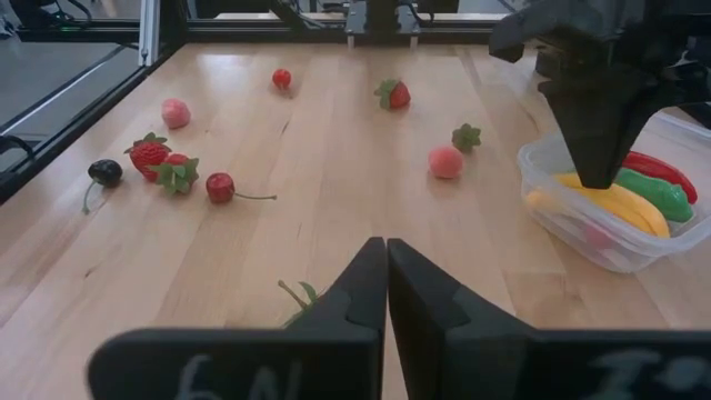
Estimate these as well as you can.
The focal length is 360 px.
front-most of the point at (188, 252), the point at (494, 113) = point at (188, 252)
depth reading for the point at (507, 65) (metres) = 0.552
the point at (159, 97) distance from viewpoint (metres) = 0.483
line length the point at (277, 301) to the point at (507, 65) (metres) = 0.507
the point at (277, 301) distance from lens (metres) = 0.241
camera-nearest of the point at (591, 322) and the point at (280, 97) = point at (591, 322)
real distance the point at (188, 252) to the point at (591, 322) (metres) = 0.285
